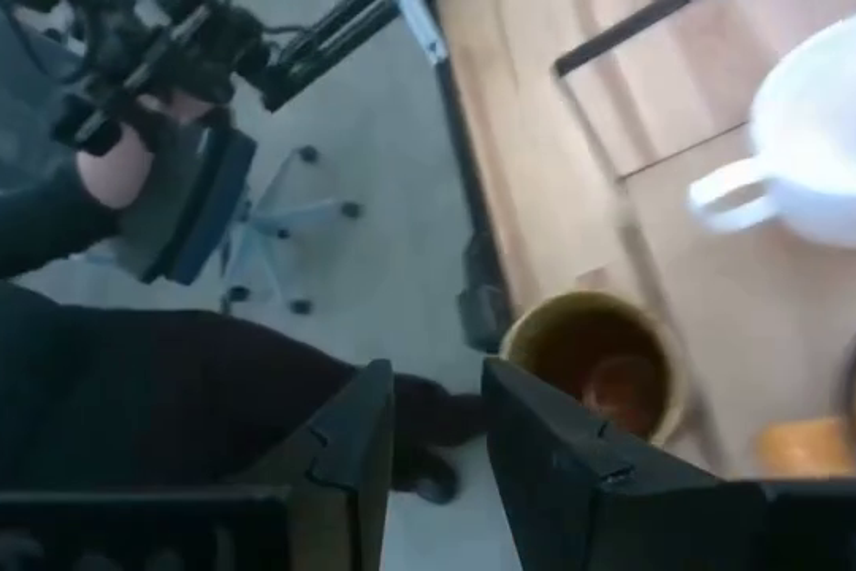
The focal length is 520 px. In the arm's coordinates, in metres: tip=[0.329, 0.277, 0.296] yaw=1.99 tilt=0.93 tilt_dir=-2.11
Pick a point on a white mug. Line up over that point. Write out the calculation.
White mug: pixel (820, 164)
Going straight down, the gripper lands at: (686, 444)
Offset right in the image ~ 0.093 m
Offset up in the image ~ 0.111 m
Image right, in the arm's axes = (cos(yaw), sin(yaw)) = (cos(1.99), sin(1.99)) = (-0.407, 0.913)
Image up, in the arm's axes = (-sin(yaw), cos(yaw)) = (-0.913, -0.407)
Move = offset right * image right + offset up * image up = 0.093 * (-0.407, 0.913) + 0.111 * (-0.913, -0.407) = (-0.139, 0.040) m
New position = tip + move = (0.329, 0.277) + (-0.139, 0.040) = (0.190, 0.317) m
Distance to move = sqrt((-0.139)**2 + 0.040**2) = 0.145 m
Lined up before moving (within 0.02 m)? 0.145 >= 0.02, so no
